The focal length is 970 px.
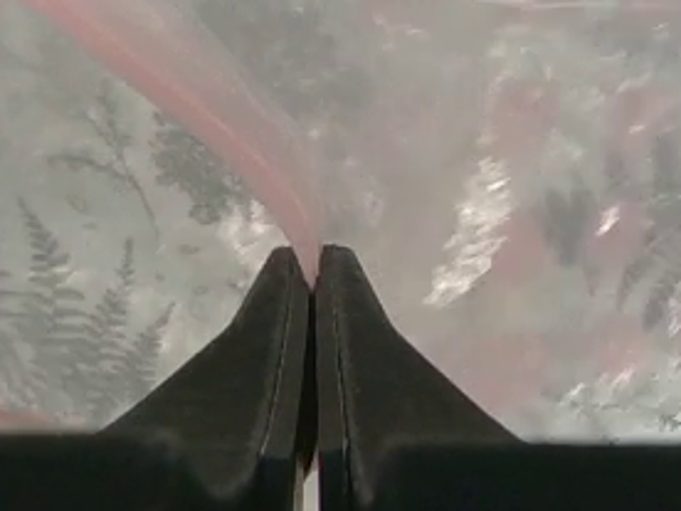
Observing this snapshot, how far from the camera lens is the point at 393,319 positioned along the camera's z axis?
364 millimetres

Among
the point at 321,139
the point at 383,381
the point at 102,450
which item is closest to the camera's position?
the point at 102,450

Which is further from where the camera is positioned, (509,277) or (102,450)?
(509,277)

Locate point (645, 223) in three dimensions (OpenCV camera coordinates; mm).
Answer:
(115, -13, 368)

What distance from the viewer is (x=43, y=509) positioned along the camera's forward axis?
3.4 cm

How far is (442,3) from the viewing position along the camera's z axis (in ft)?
1.16

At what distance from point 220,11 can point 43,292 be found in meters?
0.12

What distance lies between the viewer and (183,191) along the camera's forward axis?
35.7 centimetres

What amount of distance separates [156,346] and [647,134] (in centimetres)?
20.0

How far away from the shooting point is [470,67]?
35.6cm

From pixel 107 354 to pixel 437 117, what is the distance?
5.90 inches

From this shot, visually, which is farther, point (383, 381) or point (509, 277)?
point (509, 277)

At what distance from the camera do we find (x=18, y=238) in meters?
0.35

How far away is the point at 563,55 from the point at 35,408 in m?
0.23

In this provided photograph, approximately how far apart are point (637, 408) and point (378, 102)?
152 mm

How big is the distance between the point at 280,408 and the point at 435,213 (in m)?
0.28

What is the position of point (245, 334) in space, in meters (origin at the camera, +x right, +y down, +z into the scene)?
(-0.010, 0.008, 0.108)

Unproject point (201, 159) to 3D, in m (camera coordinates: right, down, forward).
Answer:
(-0.051, -0.036, 0.356)

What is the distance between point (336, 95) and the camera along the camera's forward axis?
13.88 inches

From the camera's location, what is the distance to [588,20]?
1.174 feet

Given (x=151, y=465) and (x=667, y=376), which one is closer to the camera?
(x=151, y=465)

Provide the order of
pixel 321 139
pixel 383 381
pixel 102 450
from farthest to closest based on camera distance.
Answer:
pixel 321 139
pixel 383 381
pixel 102 450

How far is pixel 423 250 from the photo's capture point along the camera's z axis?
362mm
